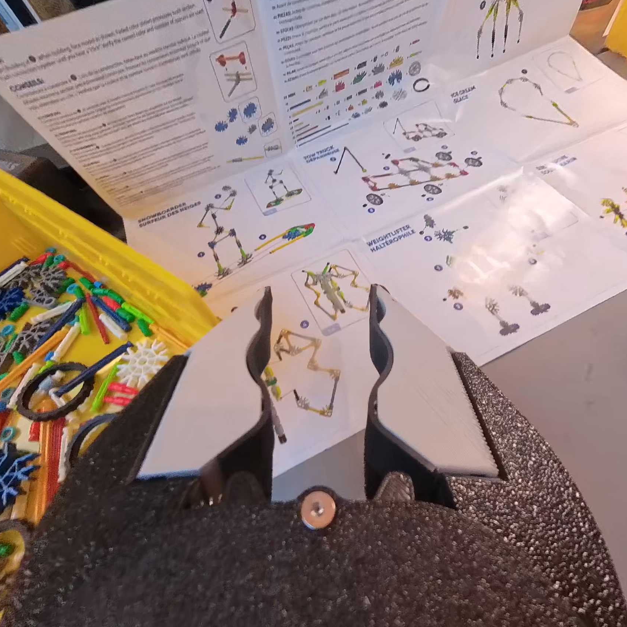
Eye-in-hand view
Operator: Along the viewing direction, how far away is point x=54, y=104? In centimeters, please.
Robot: It's about 22.3 cm away.
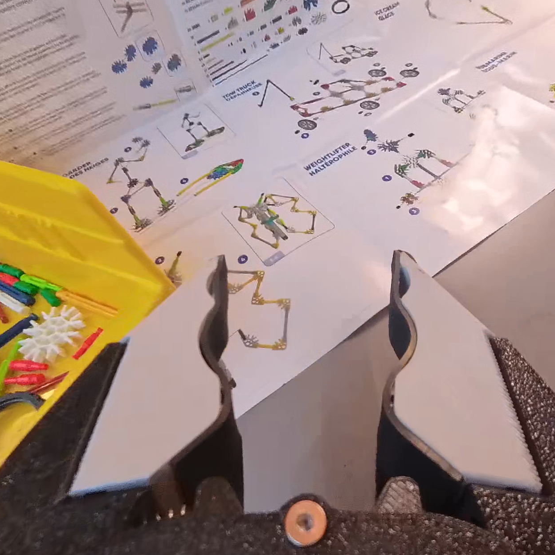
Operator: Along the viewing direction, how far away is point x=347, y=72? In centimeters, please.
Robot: It's about 35.5 cm away.
